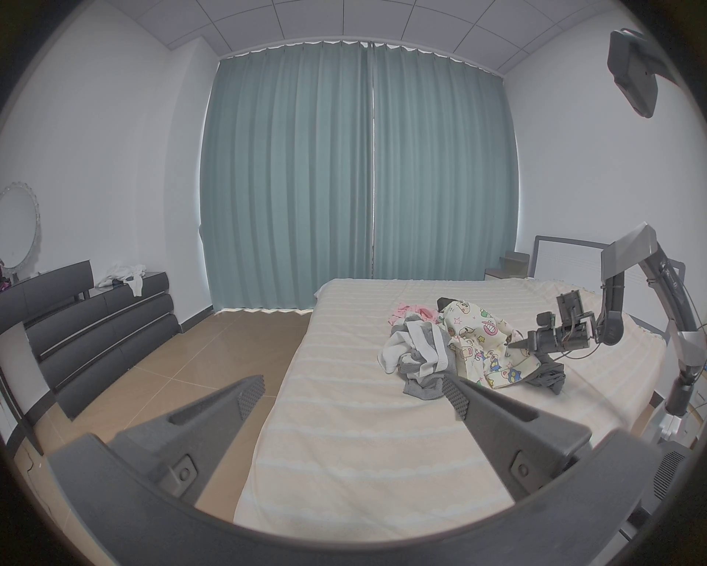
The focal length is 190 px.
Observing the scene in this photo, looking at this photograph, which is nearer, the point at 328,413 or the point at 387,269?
the point at 328,413

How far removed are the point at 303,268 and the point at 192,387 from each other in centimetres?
129.5

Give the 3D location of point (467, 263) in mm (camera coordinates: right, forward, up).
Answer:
(1202, 1805, 204)

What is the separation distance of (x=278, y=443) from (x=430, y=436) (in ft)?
0.902

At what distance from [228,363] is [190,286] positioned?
0.949 m

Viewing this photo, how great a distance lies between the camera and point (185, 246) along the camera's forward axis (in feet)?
4.478

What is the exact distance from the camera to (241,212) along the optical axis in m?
1.572

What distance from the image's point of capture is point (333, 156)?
4.865 feet

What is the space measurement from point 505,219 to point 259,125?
2.694 meters

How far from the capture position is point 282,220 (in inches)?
64.40

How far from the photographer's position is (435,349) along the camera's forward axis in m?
0.400

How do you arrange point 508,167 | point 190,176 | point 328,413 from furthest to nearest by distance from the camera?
1. point 508,167
2. point 190,176
3. point 328,413

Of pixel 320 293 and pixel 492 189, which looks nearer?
pixel 320 293

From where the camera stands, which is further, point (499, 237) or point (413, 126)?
point (499, 237)

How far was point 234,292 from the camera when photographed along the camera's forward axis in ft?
5.883

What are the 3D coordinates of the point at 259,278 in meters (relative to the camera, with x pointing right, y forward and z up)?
(-0.928, 1.780, 0.044)

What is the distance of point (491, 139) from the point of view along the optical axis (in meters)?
1.438

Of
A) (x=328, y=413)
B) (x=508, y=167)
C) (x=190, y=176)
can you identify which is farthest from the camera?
(x=508, y=167)

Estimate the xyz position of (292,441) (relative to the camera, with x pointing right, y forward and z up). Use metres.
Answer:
(-0.108, 0.270, -0.283)

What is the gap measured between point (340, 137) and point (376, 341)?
1701 millimetres

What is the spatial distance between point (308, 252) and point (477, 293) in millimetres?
1425

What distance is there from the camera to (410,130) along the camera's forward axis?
143.2 cm

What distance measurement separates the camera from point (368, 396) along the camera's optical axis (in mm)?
391
